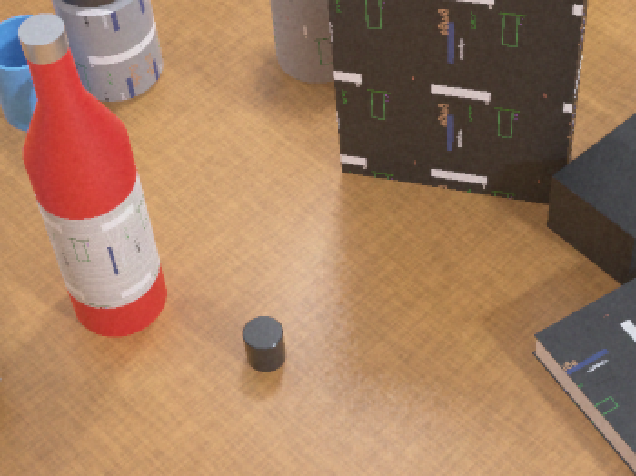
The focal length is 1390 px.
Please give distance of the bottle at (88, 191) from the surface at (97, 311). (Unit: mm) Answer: Close to 146 millimeters.
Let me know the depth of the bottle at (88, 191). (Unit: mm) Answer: It's about 957 millimeters away.
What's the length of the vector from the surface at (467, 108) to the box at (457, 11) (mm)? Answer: Estimated: 102 millimeters.
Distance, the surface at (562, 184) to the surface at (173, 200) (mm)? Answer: Estimated: 326 millimeters.
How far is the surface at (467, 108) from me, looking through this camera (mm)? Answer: Approximately 1081 millimeters.
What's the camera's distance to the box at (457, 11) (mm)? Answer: Maybe 1003 millimeters.
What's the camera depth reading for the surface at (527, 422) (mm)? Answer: Estimated at 1031 millimeters.
